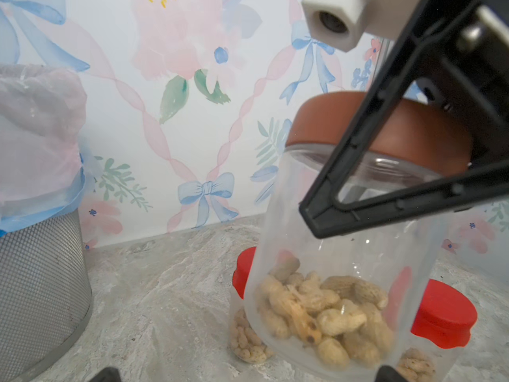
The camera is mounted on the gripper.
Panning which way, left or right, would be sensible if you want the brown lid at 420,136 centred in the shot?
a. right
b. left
a
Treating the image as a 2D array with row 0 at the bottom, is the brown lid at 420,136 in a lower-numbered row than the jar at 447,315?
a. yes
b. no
b
